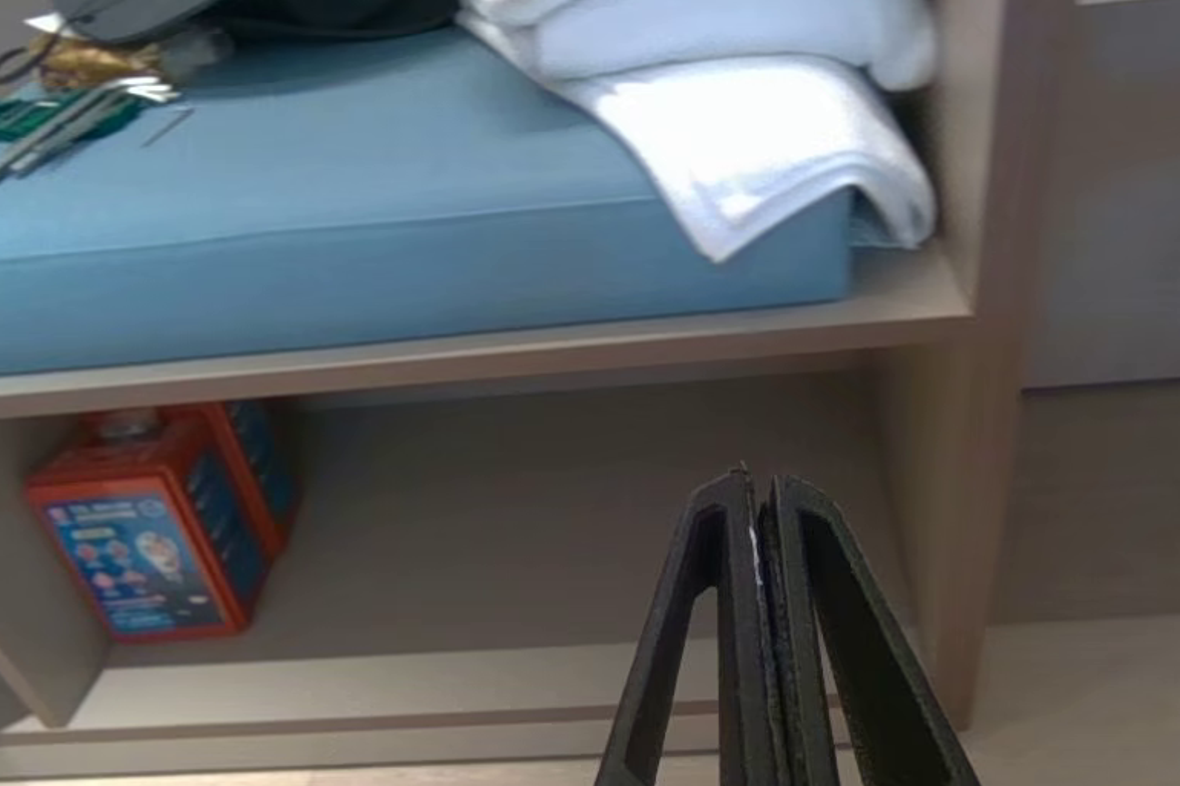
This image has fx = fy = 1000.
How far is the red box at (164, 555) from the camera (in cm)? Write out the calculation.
Actual size ≈ 19.8 cm
Edges: (107, 441), (204, 634)
Apparent size = sqrt((204 - 107)^2 + (634 - 441)^2) = 216 px
Distance from the camera = focal length * actual size / apparent size = 1000 * 19.8 / 216 = 91.7 cm
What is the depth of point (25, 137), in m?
0.731
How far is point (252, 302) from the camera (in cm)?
63.7
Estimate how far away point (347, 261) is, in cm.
62.1
